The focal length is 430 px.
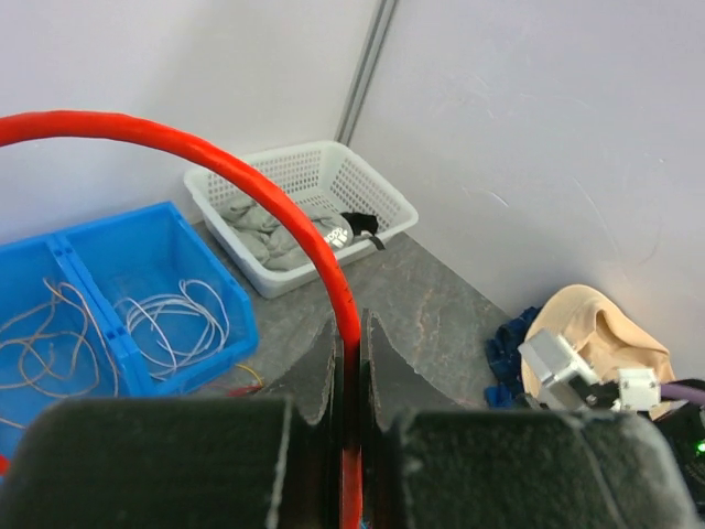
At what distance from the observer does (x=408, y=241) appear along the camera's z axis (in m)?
0.907

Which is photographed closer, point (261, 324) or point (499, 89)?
point (261, 324)

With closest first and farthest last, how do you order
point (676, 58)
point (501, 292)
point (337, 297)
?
point (337, 297)
point (676, 58)
point (501, 292)

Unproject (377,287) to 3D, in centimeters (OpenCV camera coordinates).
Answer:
(3.4, 3.8, 79.0)

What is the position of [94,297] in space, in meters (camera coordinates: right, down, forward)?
(-0.299, 0.035, 0.483)

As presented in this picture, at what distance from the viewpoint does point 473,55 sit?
733 mm

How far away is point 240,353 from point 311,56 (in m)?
0.515

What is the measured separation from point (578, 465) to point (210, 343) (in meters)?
0.623

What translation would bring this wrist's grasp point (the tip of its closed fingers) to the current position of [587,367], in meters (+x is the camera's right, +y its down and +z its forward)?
(0.141, 0.043, 0.110)

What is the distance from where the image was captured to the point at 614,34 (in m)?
0.602

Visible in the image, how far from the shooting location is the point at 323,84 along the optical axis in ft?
2.667

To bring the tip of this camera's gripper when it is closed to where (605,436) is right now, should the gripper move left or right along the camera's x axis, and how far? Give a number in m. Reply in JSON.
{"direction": "right", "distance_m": 0.020}

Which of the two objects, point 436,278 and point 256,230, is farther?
point 436,278

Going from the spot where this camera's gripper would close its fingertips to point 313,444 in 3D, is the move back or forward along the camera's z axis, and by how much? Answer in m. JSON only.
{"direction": "back", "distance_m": 0.103}

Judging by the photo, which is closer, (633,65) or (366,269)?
(633,65)

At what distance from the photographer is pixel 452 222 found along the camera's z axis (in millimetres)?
892

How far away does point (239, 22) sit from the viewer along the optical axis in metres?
0.594

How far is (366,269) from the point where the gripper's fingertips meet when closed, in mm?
663

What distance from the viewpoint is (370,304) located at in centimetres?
75.7

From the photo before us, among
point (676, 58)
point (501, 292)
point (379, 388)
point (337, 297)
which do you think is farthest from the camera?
point (501, 292)

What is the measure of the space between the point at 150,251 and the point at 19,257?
16.3 cm

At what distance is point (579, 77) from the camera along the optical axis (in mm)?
649

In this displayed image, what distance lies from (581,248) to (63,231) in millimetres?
787

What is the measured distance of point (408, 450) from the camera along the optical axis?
0.101ft

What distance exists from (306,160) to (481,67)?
0.361 m

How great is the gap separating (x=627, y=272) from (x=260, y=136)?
67.9 centimetres

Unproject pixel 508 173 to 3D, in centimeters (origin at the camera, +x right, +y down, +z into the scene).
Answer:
(27.1, -16.8, 77.9)
